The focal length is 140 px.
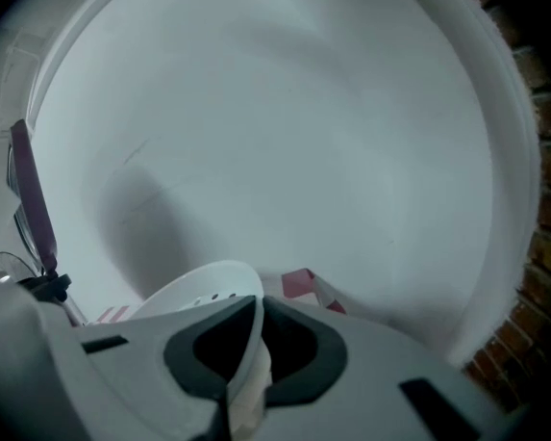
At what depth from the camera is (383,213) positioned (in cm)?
20.1

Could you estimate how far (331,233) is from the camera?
0.698 ft

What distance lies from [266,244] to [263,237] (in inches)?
0.47

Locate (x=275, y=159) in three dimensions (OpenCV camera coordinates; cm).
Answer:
(0.1, -8.3, 19.0)

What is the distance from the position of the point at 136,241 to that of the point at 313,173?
1.181 feet

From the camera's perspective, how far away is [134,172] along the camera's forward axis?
191 mm

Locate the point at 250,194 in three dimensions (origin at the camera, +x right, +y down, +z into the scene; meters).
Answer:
(-0.035, -0.036, 0.202)

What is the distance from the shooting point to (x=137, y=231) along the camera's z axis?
21.9 cm

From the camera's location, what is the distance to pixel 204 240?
22.0 cm

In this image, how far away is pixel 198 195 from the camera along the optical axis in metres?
0.203

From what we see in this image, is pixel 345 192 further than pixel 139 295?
No

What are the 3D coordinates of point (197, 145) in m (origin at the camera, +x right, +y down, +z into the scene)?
(-0.113, -0.112, 0.184)

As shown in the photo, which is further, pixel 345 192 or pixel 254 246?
pixel 254 246

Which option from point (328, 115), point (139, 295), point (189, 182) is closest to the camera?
point (328, 115)

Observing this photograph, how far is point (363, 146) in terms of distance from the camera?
0.586ft

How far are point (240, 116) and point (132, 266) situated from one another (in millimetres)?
392

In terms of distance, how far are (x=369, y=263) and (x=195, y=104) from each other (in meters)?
0.378

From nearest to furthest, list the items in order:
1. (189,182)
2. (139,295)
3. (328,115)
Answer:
(328,115), (189,182), (139,295)

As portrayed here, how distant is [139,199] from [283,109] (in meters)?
0.285

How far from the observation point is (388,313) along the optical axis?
0.822 ft

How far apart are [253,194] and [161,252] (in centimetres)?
21.6

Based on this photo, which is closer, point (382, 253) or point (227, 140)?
point (227, 140)

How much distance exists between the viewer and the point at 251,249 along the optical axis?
0.731 ft
